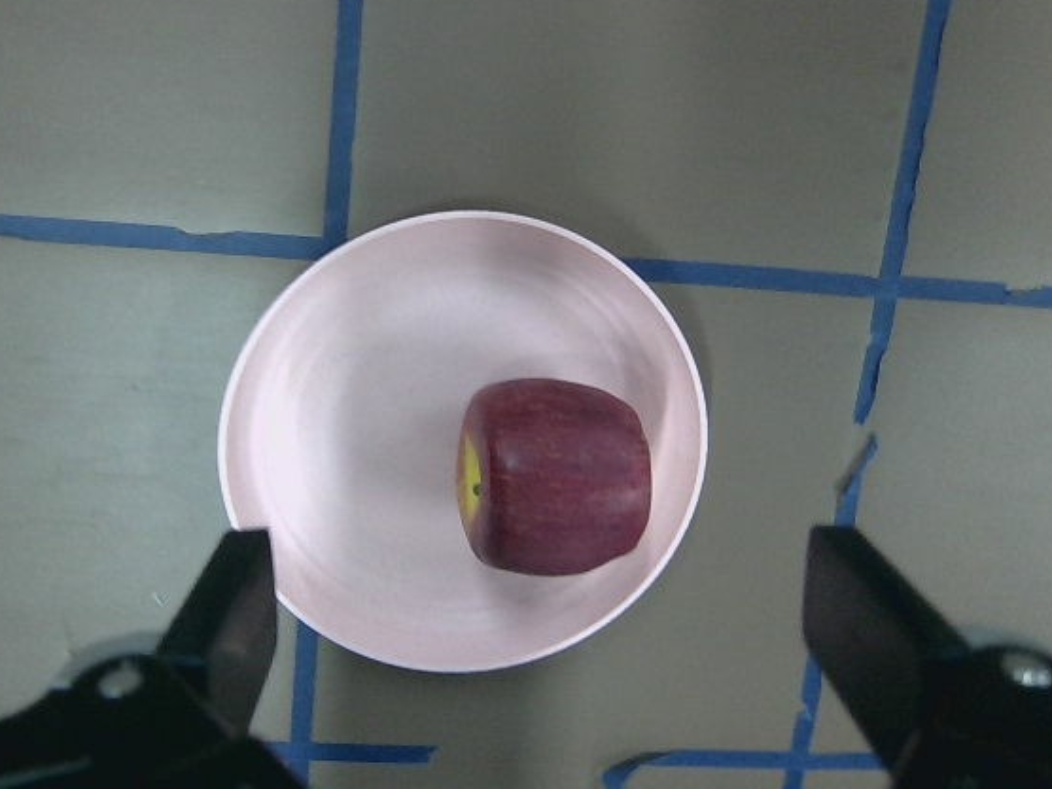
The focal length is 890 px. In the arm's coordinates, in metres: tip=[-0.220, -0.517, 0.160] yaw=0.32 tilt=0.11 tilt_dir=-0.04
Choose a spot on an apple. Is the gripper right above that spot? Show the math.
Apple: pixel (553, 449)
Spot straight below the gripper: (457, 300)
Offset right in the image ≈ 0.029 m
Offset up in the image ≈ -0.040 m
Image right, in the arm's axes = (cos(yaw), sin(yaw)) = (cos(0.32), sin(0.32)) = (0.949, 0.315)
Image up, in the arm's axes = (-sin(yaw), cos(yaw)) = (-0.315, 0.949)
Move = offset right × image right + offset up × image up = 0.029 × (0.949, 0.315) + (-0.040) × (-0.315, 0.949) = (0.040, -0.029) m
Target = tip + move = (-0.220, -0.517) + (0.040, -0.029) = (-0.180, -0.546) m
Length of the move = √(0.040² + (-0.029)²) = 0.049 m
Lined up (within 0.02 m)? 0.049 ≥ 0.02, so no
